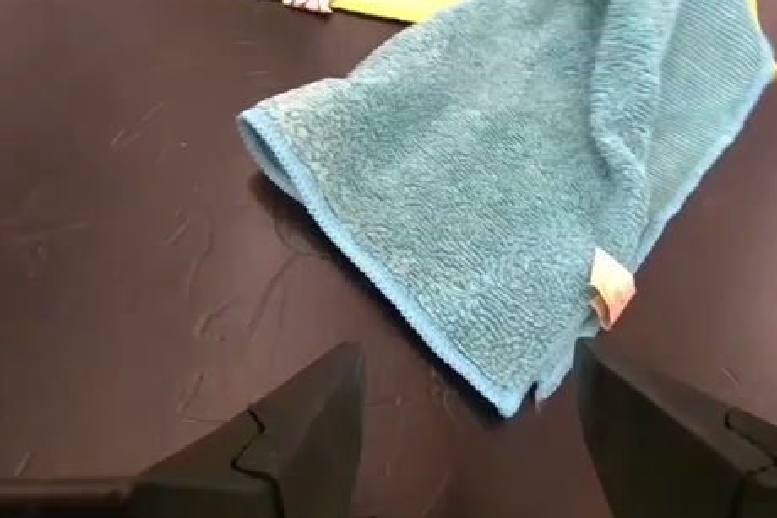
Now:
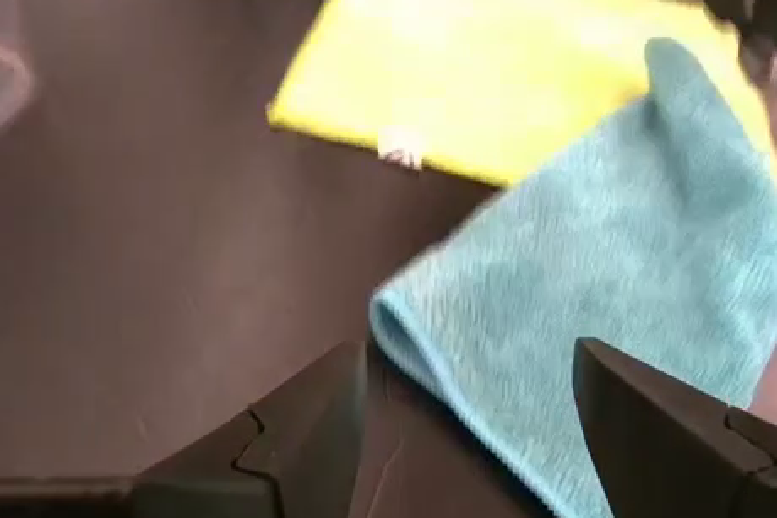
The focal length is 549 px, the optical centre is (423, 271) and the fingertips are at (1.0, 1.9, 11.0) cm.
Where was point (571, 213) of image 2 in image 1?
[481, 41]
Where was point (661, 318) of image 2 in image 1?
[566, 144]
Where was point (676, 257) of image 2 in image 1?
[587, 84]
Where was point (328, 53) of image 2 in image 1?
out of view
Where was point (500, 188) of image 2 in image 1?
[415, 25]
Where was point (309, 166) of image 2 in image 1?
[216, 17]
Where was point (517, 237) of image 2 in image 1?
[413, 63]
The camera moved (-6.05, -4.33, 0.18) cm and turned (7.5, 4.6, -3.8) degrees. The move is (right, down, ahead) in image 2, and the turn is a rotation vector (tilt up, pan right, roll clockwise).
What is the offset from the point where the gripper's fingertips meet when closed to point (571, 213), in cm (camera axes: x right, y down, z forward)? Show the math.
Match in image 1: (481, 41)
Lens distortion: small
With the camera's turn undone = (481, 41) rotated by (-7.5, -4.6, 3.8) degrees = (447, 125)
Parallax in x = 447 - 571 = -124 px
Pixels from centre = 447 - 423 = 24 px
Depth = (focal length × move right - pixels from centre × move ahead) / parallax = (549 × (-6.05) - 24 × 0.18) / (-124) = (-3321.45 - 4.32) / (-124) = -3325.77 / (-124) = 26.8 cm
Right of the camera = (x - centre x) × depth / focal length = (571 - 423) × 26.8 / 549 = 7.2 cm
Down from the camera = (y - centre y) × depth / focal length = (213 - 271) × 26.8 / 549 = -2.8 cm
From the fingertips = (right, down, depth) - fingertips = (7.2, -2.8, 26.8) - (1.0, 1.9, 11.0) = (6.2, -4.7, 15.8) cm
Would closing now pinch that exact spot? no
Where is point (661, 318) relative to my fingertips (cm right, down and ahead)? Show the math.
Match in image 1: (566, 144)
Lens distortion: small
With the camera's turn undone = (566, 144) rotated by (-7.5, -4.6, 3.8) degrees = (523, 227)
Parallax in x = 523 - 661 = -138 px
Pixels from centre = 523 - 423 = 100 px
Depth = (focal length × move right - pixels from centre × move ahead) / parallax = (549 × (-6.05) - 100 × 0.18) / (-138) = (-3321.45 - 18) / (-138) = -3339.45 / (-138) = 24.2 cm
Right of the camera = (x - centre x) × depth / focal length = (661 - 423) × 24.2 / 549 = 10.5 cm
Down from the camera = (y - centre y) × depth / focal length = (318 - 271) × 24.2 / 549 = 2.1 cm
From the fingertips = (right, down, depth) - fingertips = (10.5, 2.1, 24.2) - (1.0, 1.9, 11.0) = (9.5, 0.2, 13.2) cm
Would closing now pinch that exact spot? no
